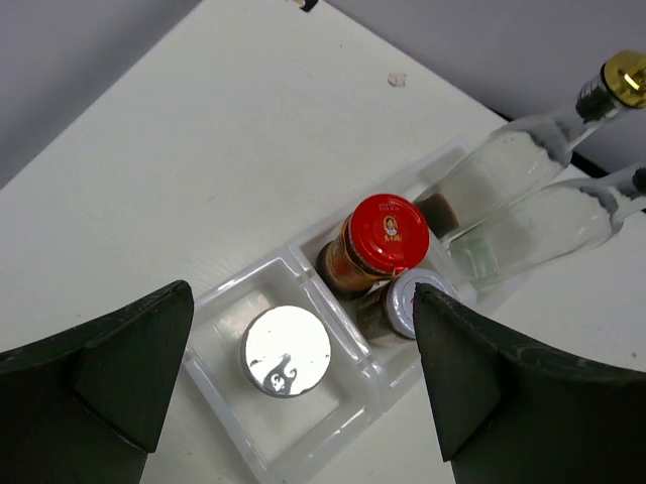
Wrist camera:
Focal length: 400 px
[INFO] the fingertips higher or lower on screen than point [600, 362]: higher
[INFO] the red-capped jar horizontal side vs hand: right
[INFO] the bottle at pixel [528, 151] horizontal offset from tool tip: right 0.162 metres
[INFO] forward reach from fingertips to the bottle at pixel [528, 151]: 0.158 metres
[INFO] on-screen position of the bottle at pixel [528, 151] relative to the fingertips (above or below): above
